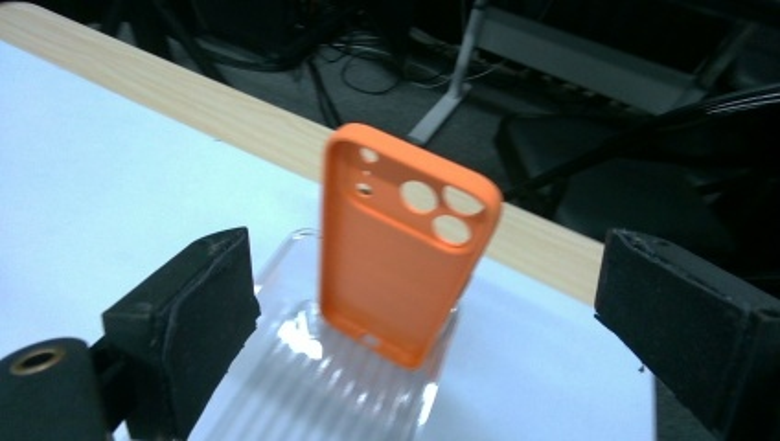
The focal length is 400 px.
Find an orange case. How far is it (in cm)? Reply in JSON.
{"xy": [400, 261], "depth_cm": 19.8}
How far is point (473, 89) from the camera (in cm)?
175.3
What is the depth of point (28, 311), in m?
0.246
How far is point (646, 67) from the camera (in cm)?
128.5
